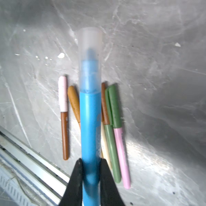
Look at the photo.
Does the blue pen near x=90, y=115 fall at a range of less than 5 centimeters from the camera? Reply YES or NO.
NO.
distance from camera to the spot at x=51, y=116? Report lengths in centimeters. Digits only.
21.6
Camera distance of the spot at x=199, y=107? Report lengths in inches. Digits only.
5.8
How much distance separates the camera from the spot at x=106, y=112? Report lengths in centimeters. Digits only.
16.9
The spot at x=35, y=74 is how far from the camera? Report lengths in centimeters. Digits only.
22.5
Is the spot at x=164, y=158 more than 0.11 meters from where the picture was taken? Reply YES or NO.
YES.
